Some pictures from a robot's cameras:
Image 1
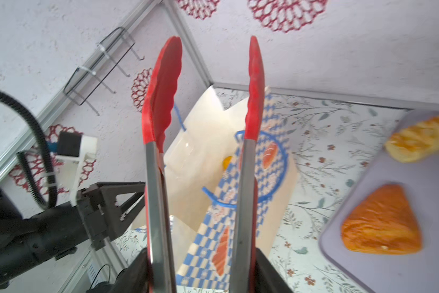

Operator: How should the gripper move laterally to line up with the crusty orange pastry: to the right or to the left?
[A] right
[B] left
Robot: A
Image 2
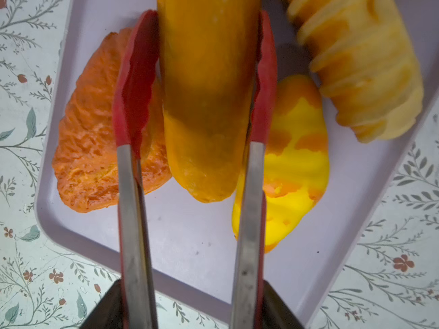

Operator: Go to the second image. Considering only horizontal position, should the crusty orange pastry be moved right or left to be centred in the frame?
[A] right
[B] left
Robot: A
